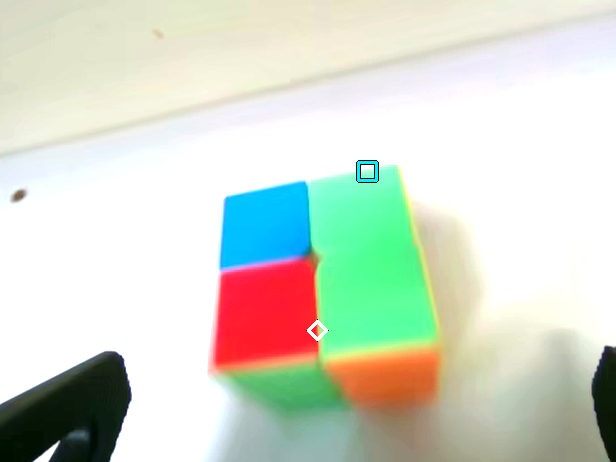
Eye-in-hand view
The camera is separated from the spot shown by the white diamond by 10.0 cm.
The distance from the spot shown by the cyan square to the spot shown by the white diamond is 5.2 cm.
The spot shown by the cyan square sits 12.6 cm from the camera.
